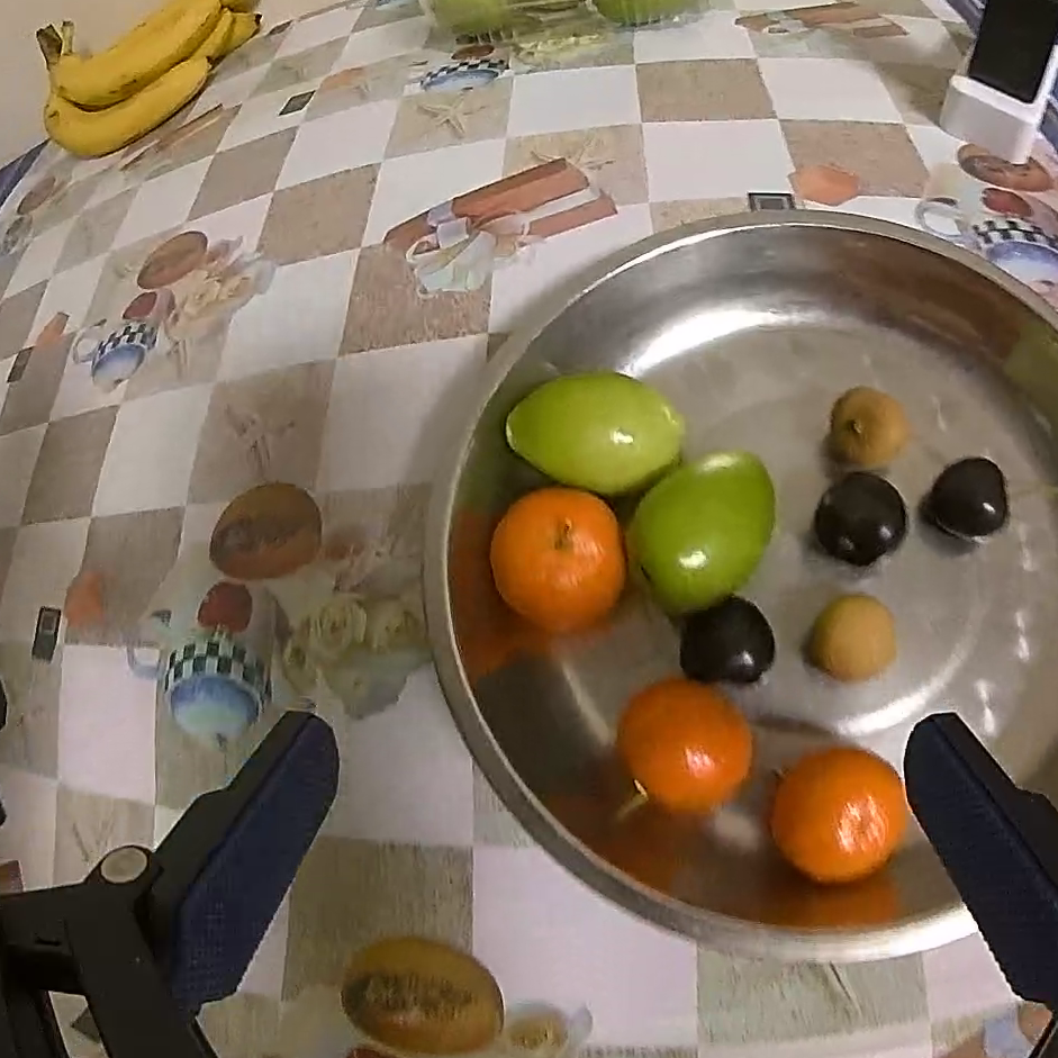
Teleop here, how wide is the green fruit at (697, 534) so I can set the jaws?
0.046 meters.
What's the distance to the white stand at (985, 118) from the camera position?
0.259 meters.
